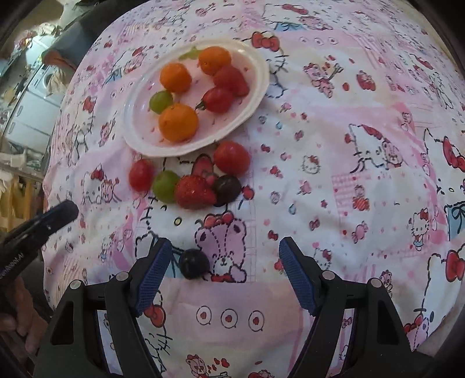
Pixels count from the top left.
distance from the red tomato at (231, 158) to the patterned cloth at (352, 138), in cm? about 11.4 cm
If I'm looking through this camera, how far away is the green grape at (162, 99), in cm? about 19.2 cm
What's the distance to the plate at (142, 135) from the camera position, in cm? about 19.9 cm
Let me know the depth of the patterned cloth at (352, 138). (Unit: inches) about 5.0 in
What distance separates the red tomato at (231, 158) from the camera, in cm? about 14.9 cm
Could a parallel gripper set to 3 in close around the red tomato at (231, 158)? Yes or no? yes
